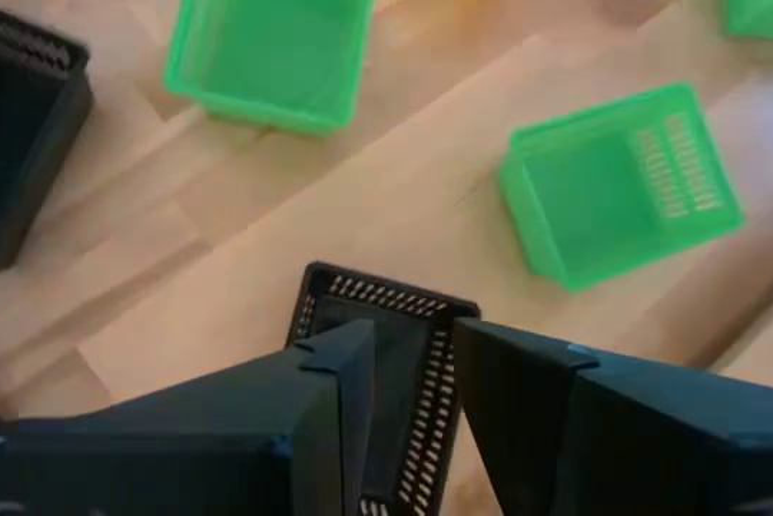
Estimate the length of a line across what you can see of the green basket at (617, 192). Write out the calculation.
Real span ≈ 14.7 cm
Opposite edges: (515, 223), (714, 146)
Apparent span = √((714 − 515)² + (223 − 146)²) = 213 px
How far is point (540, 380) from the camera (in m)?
0.067
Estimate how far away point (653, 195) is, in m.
0.371
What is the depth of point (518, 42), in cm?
37.4
